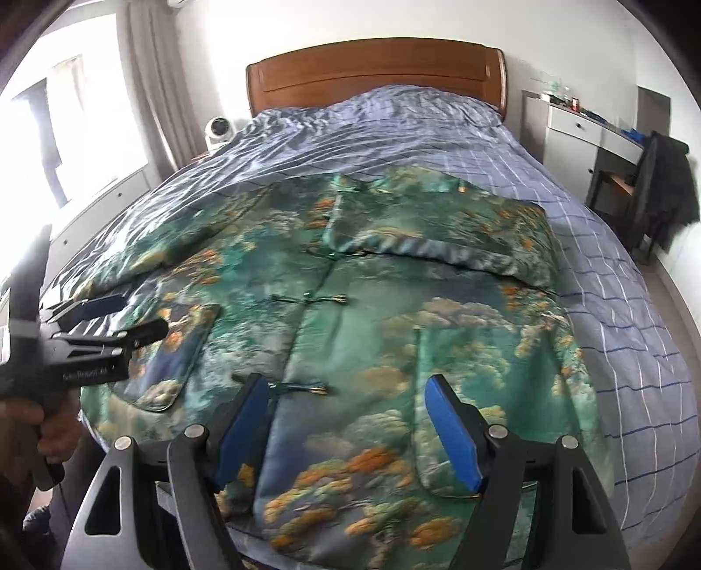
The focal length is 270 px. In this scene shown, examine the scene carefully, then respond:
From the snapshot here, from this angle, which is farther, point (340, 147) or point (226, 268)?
point (340, 147)

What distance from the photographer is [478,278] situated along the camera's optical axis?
0.269 m

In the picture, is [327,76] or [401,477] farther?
[327,76]

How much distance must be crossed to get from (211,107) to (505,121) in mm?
2379

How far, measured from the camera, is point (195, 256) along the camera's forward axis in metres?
0.376

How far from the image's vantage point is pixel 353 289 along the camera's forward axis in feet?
0.890

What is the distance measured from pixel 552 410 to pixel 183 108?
279.5 cm

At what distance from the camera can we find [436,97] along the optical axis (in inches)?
43.22

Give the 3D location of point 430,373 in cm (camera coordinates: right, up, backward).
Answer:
(6.5, -5.3, -19.4)

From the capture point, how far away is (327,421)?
18.2 centimetres

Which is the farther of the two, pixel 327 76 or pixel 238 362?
pixel 327 76

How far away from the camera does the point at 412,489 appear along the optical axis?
0.138 m

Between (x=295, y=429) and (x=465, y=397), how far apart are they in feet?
0.417

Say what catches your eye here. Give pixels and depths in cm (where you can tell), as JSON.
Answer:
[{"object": "blown-out bright window", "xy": [66, 145]}, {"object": "crumpled blue checked bedspread", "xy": [350, 139], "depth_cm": 90.7}]

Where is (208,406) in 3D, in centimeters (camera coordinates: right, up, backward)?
(-11.7, -8.8, -19.6)

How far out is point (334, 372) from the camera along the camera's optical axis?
207 mm

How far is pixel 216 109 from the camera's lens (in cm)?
169.3

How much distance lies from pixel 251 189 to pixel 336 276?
16.65 inches
